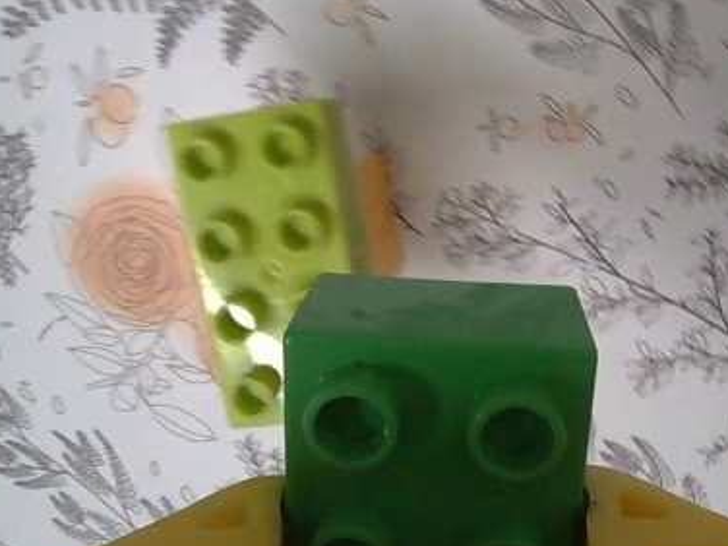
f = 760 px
Which has the larger distance to the camera, the surface at (x=244, y=308) or the dark green brick at (x=436, y=444)?
[A] the surface at (x=244, y=308)
[B] the dark green brick at (x=436, y=444)
Answer:
A
Which one is more in the foreground, the lime-green brick at (x=258, y=248) or the surface at (x=510, y=122)?
[A] the lime-green brick at (x=258, y=248)
[B] the surface at (x=510, y=122)
Answer:
A
Less than 9 centimetres from the camera: is that where the surface at (x=595, y=22) is?
[A] No
[B] Yes
Answer:
A
Range to the surface at (x=668, y=256)?
[A] 11.7 centimetres
[B] 19.1 centimetres
Answer:
B
